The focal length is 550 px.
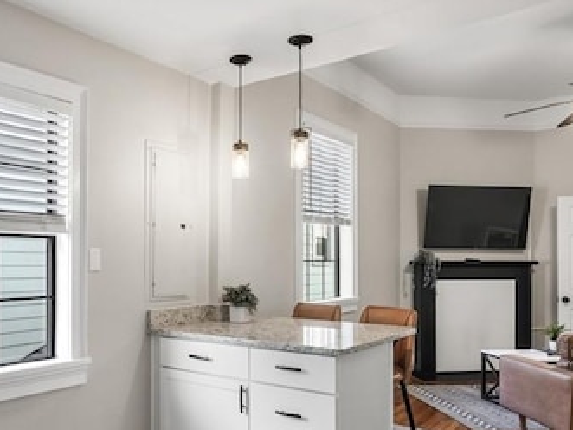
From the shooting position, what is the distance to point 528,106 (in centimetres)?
667

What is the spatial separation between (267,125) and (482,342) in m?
3.72

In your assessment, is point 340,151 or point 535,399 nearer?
point 535,399

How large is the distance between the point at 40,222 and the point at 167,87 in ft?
3.95

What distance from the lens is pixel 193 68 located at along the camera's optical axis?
11.0 ft

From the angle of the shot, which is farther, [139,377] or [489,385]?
[489,385]

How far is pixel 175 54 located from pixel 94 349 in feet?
5.54

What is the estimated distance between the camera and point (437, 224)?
6268 mm

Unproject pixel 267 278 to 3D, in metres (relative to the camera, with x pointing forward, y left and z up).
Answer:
(3.90, 0.15, -0.46)

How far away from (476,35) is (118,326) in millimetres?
3511

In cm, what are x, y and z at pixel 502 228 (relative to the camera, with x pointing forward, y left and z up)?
(641, -234, -17)

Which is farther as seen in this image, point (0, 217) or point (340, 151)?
point (340, 151)

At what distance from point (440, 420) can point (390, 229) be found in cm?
214

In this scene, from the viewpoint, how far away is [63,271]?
261 cm

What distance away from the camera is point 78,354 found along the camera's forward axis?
2607mm

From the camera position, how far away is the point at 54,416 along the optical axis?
2.47 m

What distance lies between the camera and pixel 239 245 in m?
3.62

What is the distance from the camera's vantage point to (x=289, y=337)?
269 cm

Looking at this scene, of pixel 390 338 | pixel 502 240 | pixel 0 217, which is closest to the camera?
pixel 0 217

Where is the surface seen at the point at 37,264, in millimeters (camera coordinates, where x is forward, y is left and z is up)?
(2586, 1236, -244)

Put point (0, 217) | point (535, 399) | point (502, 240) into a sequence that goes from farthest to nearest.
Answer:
1. point (502, 240)
2. point (535, 399)
3. point (0, 217)

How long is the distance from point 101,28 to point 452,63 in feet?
11.3

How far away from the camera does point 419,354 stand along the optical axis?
5.97 m
